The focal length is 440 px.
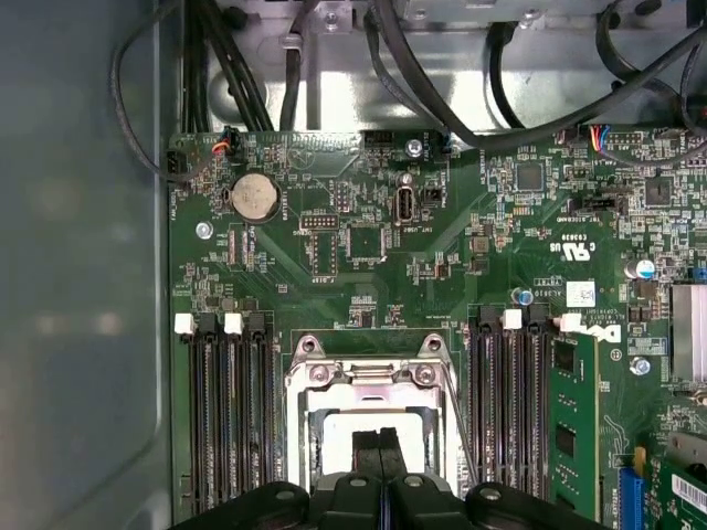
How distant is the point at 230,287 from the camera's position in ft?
0.645

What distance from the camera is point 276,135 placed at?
0.647 feet

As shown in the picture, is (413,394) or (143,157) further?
(413,394)

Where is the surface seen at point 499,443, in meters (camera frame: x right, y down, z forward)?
(0.066, 0.077, 0.193)

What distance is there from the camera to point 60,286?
0.128 meters

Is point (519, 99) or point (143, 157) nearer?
point (143, 157)

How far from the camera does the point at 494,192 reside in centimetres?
19.6

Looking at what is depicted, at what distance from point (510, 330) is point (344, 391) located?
7.7cm

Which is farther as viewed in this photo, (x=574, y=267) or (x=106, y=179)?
(x=574, y=267)

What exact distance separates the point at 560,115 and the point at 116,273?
207mm

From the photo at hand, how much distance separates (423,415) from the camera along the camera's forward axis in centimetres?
19.1

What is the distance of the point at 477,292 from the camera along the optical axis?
0.196 m

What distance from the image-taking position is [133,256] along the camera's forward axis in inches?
6.74

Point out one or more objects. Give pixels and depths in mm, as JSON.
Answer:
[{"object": "green memory module", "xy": [574, 420], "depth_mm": 174}]

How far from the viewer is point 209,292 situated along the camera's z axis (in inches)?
7.75

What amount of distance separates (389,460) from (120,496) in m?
0.103

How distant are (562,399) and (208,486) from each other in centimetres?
15.8

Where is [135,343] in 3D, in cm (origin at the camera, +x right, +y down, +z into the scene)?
(-8.5, 2.9, 17.1)
